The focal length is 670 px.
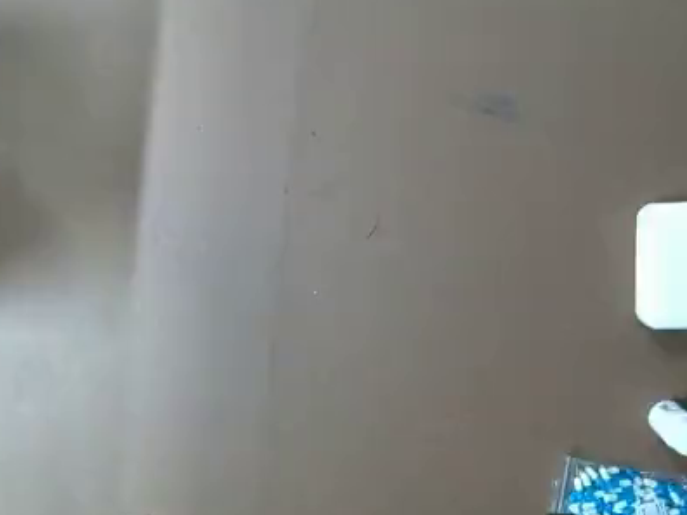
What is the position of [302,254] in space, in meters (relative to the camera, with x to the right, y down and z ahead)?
(-0.036, -0.003, 0.612)

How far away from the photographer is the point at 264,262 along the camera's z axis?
61.7 centimetres

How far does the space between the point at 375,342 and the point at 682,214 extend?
0.942 ft

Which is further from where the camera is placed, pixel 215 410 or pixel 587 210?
pixel 215 410

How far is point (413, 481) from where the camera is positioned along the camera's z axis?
0.621m

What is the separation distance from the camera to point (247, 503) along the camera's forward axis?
2.102 ft

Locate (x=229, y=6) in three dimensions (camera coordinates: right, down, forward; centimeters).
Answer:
(-9.7, -21.7, 59.8)

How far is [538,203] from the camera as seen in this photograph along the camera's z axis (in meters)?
0.586

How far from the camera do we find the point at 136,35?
24.00 inches

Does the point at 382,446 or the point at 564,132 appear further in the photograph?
the point at 382,446

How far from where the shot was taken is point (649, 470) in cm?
59.4

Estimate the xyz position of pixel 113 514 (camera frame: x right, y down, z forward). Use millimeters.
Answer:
(-222, 250, 656)

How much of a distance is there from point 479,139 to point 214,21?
0.829 ft

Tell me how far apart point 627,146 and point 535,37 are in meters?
0.124

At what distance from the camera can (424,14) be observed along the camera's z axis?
581mm

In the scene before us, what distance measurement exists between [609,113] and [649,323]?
185mm

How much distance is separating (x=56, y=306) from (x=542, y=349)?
451 millimetres

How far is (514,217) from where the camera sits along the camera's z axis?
589 millimetres

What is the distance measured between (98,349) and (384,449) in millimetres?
284

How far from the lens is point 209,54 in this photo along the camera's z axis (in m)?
0.604

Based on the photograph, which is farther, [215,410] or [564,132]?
[215,410]
